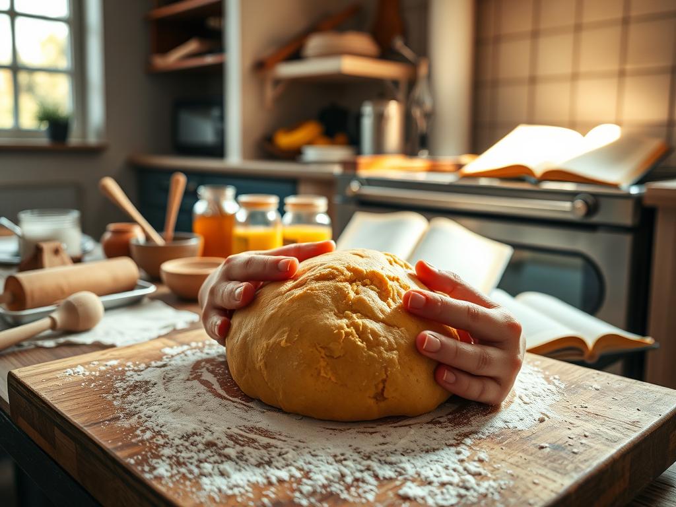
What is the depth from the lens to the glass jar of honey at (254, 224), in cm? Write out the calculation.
Opposite edges: (256, 194), (256, 250)
True size across the view ≈ 10.4 cm
Size in pixels = 250 - 194 = 56 px
Focal length ≈ 590 px
Distance = focal length × true size / size in pixels = 590 × 10.4 / 56 = 109.6 cm
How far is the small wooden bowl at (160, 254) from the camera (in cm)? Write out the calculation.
Opposite edges: (131, 256), (202, 246)
True size across the view ≈ 14.0 cm
Size in pixels = √((202 - 131)² + (256 - 246)²) = 72 px
Distance = focal length × true size / size in pixels = 590 × 14.0 / 72 = 114.7 cm
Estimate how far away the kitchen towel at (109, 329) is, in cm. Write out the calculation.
Opposite edges: (6, 352), (167, 304)
True size across the view ≈ 24.1 cm
Size in pixels = √((167 - 6)² + (352 - 304)²) = 168 px
Distance = focal length × true size / size in pixels = 590 × 24.1 / 168 = 84.6 cm
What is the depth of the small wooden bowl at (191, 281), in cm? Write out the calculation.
Opposite edges: (160, 265), (220, 265)
True size across the view ≈ 10.0 cm
Size in pixels = 220 - 160 = 60 px
Distance = focal length × true size / size in pixels = 590 × 10.0 / 60 = 98.3 cm
